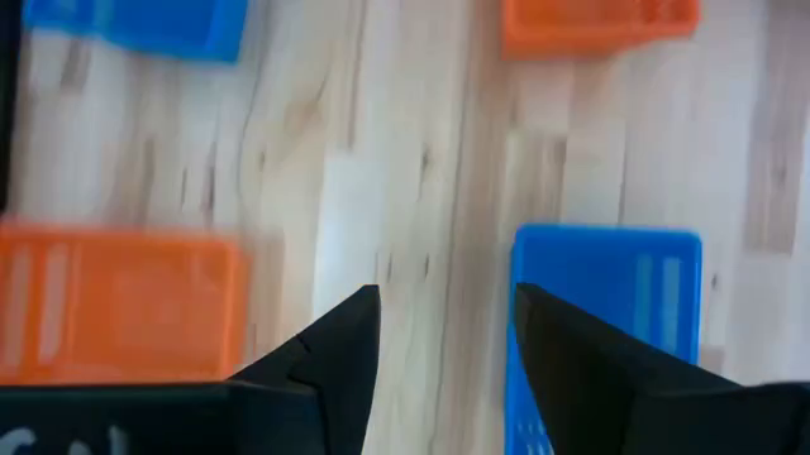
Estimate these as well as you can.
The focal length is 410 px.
<question>In this picture, the orange basket near 609,30 is left of the gripper or right? Tell me briefly.</question>
<answer>Right, that's it.</answer>
<question>The blue basket near 186,29 is the target. How far do I shift sideways and vertically to align, in centimetres? Answer in a sentence.</question>
<answer>It needs 17.4 cm to the left and 9.3 cm up.</answer>
<question>Am I supposed to move up or down in my camera frame to point at the orange basket near 609,30? Answer in a sentence.</question>
<answer>It has to go up to point at the orange basket near 609,30.</answer>
<question>Looking at this photo, what's the depth of the blue basket near 186,29, in centimetres? Answer in a sentence.</question>
<answer>The depth is 29.7 cm.</answer>
